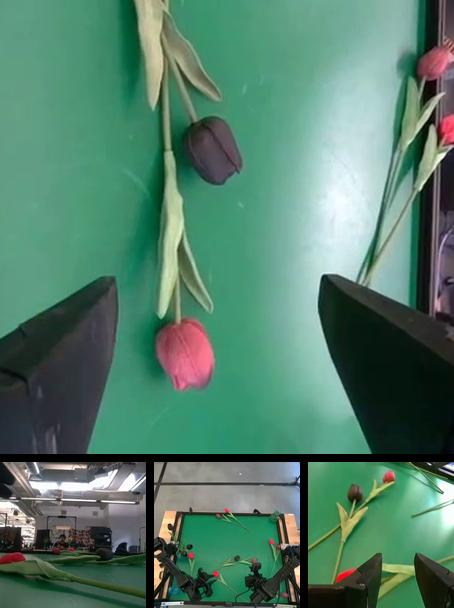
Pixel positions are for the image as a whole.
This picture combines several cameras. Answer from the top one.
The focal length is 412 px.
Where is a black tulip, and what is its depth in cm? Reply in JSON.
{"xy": [212, 150], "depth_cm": 27.6}
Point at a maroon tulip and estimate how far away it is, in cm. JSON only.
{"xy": [184, 353], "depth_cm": 26.9}
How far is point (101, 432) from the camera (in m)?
0.26
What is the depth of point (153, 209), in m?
0.28
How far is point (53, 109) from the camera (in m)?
0.24
